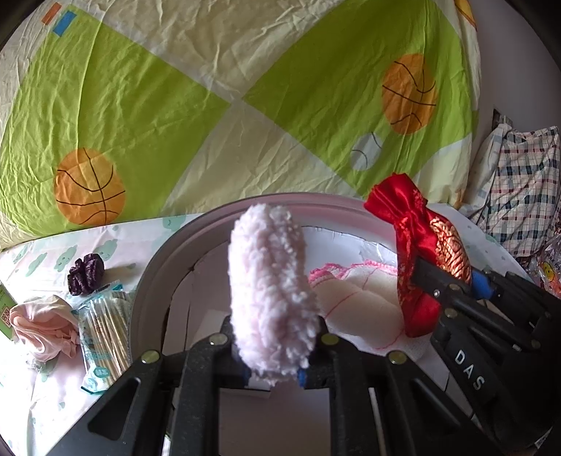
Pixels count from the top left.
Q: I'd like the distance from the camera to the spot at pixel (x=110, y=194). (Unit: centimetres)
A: Approximately 27.1 centimetres.
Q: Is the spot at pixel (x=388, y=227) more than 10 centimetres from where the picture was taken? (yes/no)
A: Yes
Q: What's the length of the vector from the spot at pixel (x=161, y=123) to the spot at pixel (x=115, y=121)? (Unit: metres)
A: That's roughly 0.068 metres.
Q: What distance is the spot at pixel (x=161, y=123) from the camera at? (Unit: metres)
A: It's 0.238 metres away.
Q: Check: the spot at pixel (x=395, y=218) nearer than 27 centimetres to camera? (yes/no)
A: Yes
